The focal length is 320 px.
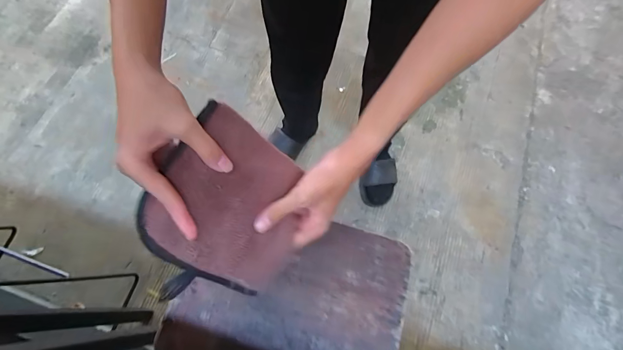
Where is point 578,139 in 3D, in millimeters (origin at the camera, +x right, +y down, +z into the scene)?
(944, -126, 1136)

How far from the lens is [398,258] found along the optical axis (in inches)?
17.66

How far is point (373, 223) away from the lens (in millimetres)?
977

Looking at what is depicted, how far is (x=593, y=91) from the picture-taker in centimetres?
122.0

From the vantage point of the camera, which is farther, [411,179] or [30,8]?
[30,8]

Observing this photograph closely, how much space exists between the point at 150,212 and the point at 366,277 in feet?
0.96

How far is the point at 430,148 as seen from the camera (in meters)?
1.10

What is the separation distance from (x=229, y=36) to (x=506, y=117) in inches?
42.03

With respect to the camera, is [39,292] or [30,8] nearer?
[39,292]

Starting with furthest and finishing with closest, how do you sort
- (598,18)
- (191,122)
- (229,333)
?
(598,18), (229,333), (191,122)

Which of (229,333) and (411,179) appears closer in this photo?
(229,333)

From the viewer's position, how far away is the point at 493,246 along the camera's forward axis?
3.173 ft

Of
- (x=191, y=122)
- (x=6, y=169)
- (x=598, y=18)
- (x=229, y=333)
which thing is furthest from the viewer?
(x=598, y=18)

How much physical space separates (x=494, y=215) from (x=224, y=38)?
1.15 metres

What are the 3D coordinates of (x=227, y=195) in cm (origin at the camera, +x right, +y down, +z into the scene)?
(-8.6, 2.1, 32.5)

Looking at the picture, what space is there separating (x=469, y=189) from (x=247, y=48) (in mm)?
940

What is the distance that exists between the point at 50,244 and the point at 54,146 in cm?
32.3

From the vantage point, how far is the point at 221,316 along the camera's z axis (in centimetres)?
42.0

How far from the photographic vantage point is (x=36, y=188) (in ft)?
3.29

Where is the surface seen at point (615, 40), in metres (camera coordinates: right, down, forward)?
(1.247, -0.552, 1.317)

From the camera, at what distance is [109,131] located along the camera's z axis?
110.7 cm

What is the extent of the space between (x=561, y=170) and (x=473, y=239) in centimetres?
41.8

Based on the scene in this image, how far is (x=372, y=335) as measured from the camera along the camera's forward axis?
1.350 feet
